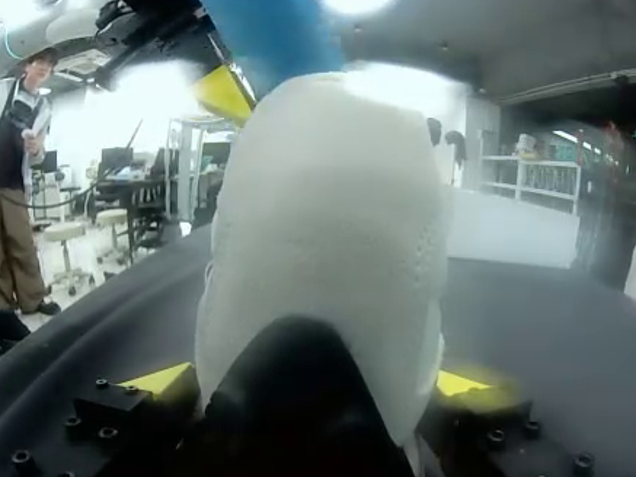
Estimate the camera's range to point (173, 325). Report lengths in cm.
Around 17.5 centimetres.
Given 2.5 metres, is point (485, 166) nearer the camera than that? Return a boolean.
False
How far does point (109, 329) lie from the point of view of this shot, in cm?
Roughly 15.6 centimetres from the viewpoint.
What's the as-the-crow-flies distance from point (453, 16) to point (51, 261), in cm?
538.3 centimetres or so.
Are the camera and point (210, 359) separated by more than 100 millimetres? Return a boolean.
False
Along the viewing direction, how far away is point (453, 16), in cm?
It's 301.2 centimetres away.
